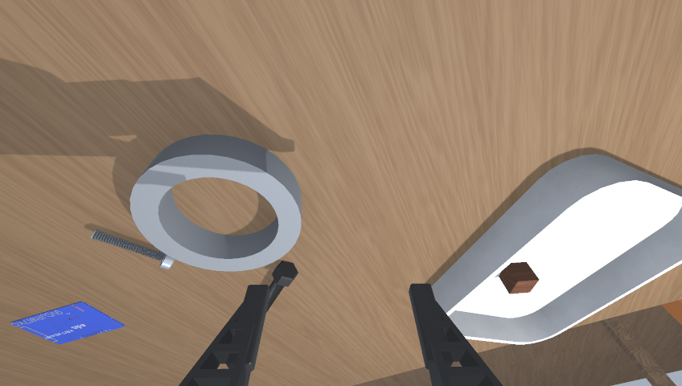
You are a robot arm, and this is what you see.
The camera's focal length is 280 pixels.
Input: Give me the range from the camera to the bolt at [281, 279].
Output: I'd say 0.246 m.
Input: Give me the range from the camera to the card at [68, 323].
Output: I'd say 0.290 m.
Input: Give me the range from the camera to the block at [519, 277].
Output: I'd say 0.276 m.
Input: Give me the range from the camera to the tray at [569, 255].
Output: I'd say 0.291 m.
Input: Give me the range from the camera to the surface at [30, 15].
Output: I'd say 0.132 m.
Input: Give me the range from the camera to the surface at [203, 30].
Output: I'd say 0.142 m.
